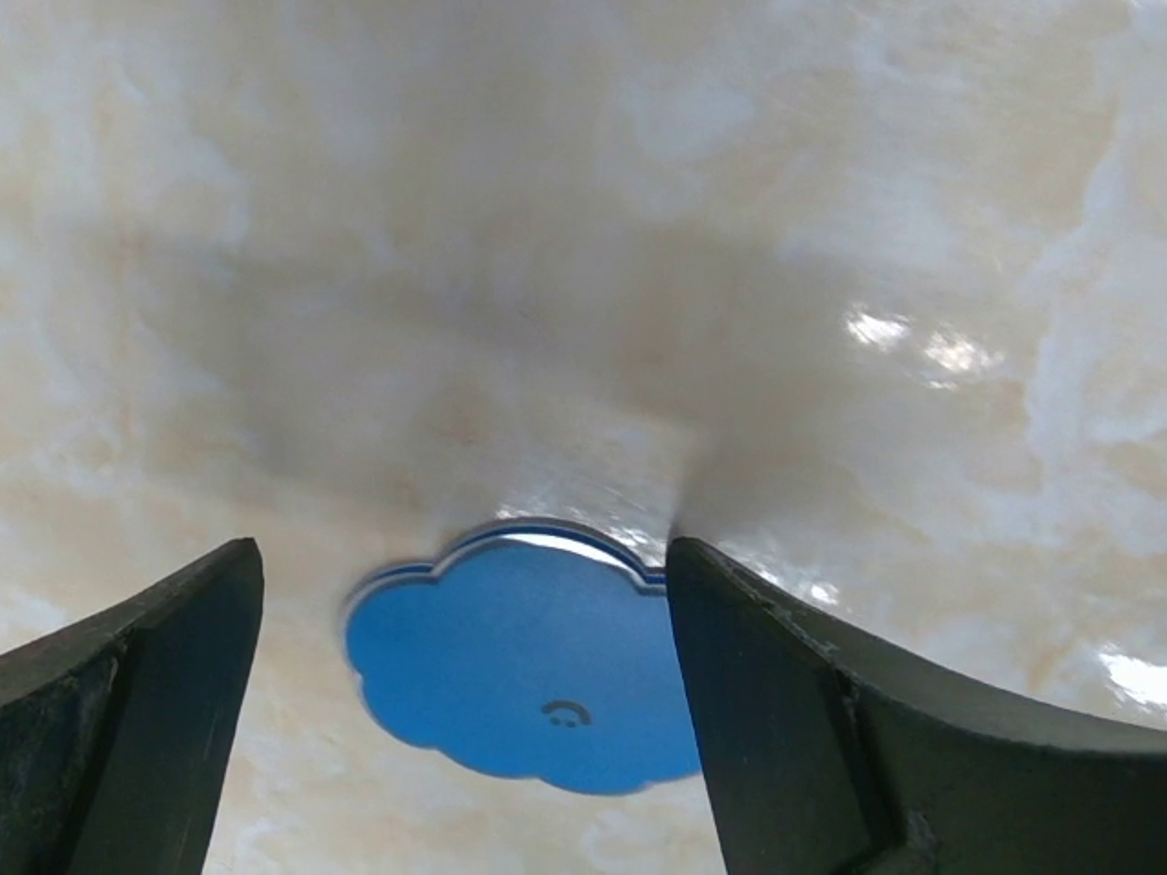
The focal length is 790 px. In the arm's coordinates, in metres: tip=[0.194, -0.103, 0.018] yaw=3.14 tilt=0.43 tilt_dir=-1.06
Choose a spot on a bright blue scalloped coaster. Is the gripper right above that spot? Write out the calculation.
Bright blue scalloped coaster: at (509, 637)
Where the gripper would land: (475, 524)
Error right in the image ≈ 0.007 m
Error up in the image ≈ -0.027 m
Image right, in the arm's axes = (cos(yaw), sin(yaw)) = (cos(3.14), sin(3.14)) = (-1.000, 0.002)
Image up, in the arm's axes = (-sin(yaw), cos(yaw)) = (-0.002, -1.000)
Move = error right × image right + error up × image up = 0.007 × (-1.000, 0.002) + (-0.027) × (-0.002, -1.000) = (-0.007, 0.027) m
Goal = tip + move = (0.194, -0.103) + (-0.007, 0.027) = (0.187, -0.076) m
Length of the move = √((-0.007)² + 0.027²) = 0.028 m
Lined up (within 0.02 m)? 0.028 ≥ 0.02, so no
